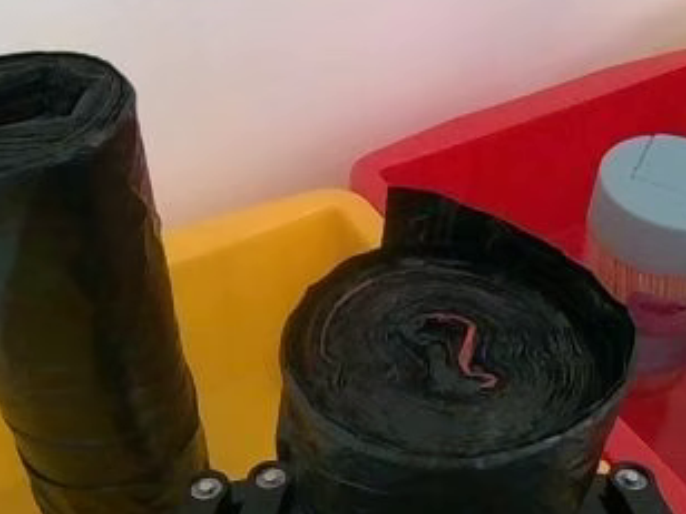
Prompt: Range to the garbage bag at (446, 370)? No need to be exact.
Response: Approx. 0.12 m

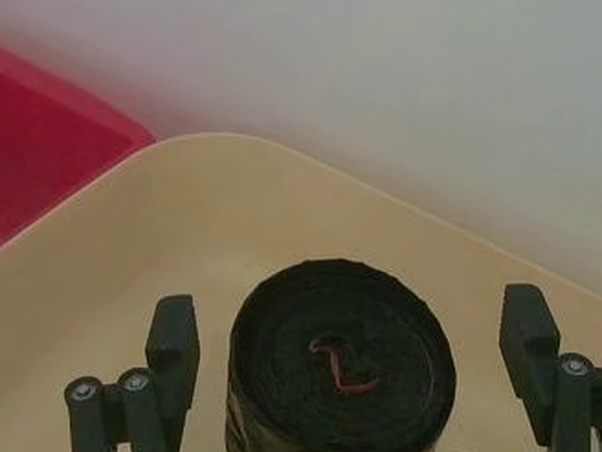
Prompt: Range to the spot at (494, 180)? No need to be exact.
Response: Approx. 0.29 m

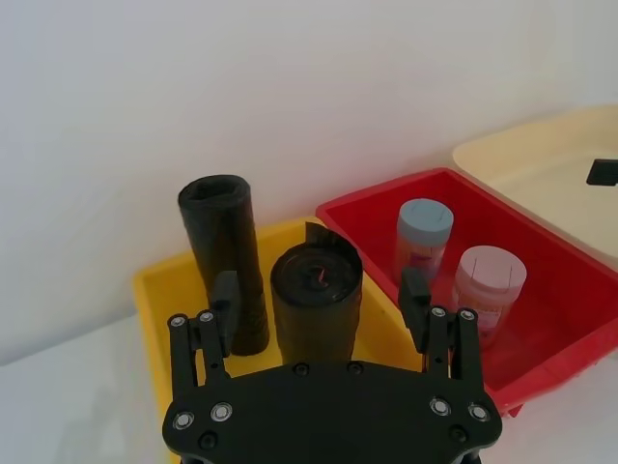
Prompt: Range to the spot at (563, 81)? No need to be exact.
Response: Approx. 0.56 m

